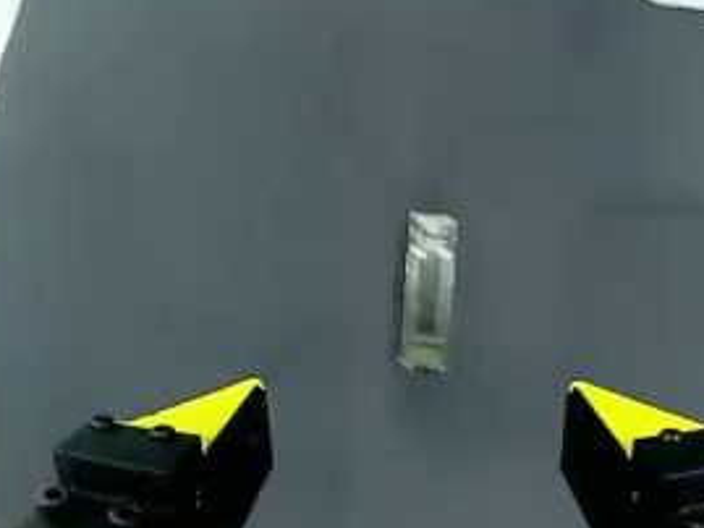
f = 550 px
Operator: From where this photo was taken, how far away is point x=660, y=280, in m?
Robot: 0.196 meters
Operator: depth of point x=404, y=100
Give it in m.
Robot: 0.210 meters
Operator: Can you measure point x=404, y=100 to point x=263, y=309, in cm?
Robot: 9.9 centimeters
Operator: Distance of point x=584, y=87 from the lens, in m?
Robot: 0.201 meters
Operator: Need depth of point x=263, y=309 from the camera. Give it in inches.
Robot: 8.4 inches
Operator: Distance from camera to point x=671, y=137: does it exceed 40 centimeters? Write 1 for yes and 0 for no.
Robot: 0
